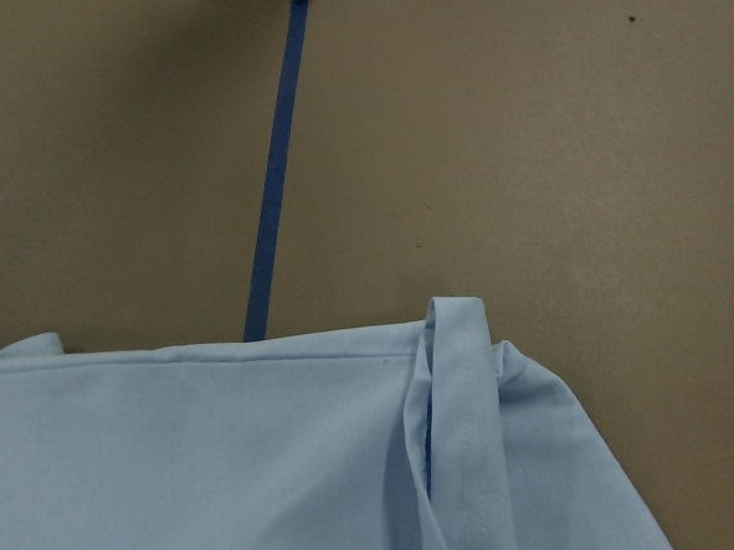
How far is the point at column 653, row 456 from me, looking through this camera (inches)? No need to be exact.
Looks like 9 inches.
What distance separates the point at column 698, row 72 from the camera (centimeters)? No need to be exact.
Around 29 centimeters.
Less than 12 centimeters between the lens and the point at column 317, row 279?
no
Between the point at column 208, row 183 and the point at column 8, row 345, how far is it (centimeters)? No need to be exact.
Close to 12 centimeters.
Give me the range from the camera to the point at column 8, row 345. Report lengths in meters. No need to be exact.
Approximately 0.27 meters.
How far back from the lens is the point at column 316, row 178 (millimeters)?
Looks like 292 millimeters.
